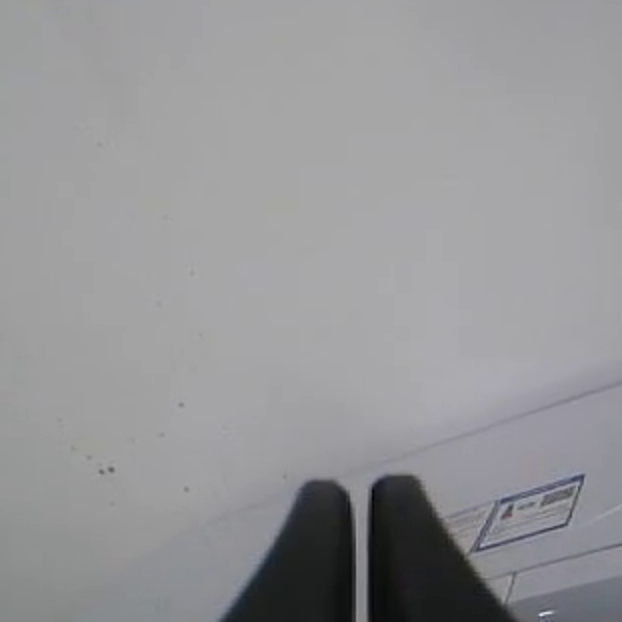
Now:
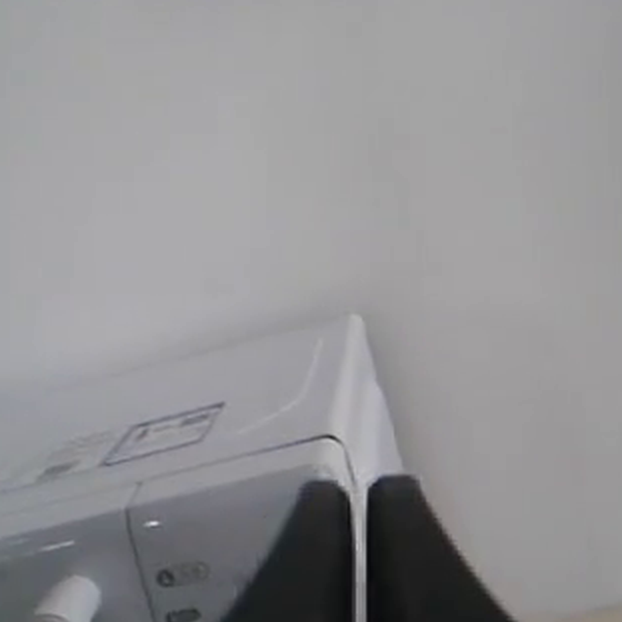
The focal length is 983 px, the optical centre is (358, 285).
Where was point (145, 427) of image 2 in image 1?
[508, 503]
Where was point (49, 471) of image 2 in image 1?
hidden
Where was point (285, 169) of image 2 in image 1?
[616, 215]
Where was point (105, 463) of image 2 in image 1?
[478, 546]
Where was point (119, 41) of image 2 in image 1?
[438, 118]
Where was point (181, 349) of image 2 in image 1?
[532, 404]
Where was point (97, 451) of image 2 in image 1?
[468, 532]
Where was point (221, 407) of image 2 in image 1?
[581, 480]
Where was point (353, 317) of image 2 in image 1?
out of view
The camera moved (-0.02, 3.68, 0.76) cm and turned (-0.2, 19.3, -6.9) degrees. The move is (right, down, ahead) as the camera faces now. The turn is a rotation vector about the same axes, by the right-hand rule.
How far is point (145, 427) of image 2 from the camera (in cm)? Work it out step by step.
Match in image 1: (508, 503)
Lens distortion: small
Corrected for the turn = (508, 503) rotated by (0.2, -19.3, 6.9) degrees = (147, 498)
Parallax in y = 498 - 427 = 71 px
Pixels from centre = 498 - 285 = 213 px
Depth = (focal length · move down - pixels from centre · move ahead) / parallax = (983 · 3.68 - 213 · 0.76) / 71 = (3617.44 - 161.88) / 71 = 3455.56 / 71 = 48.7 cm
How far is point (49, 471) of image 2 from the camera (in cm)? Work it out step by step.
Match in image 1: hidden, so can't triangulate
Depth by eye ≈ 44.6 cm
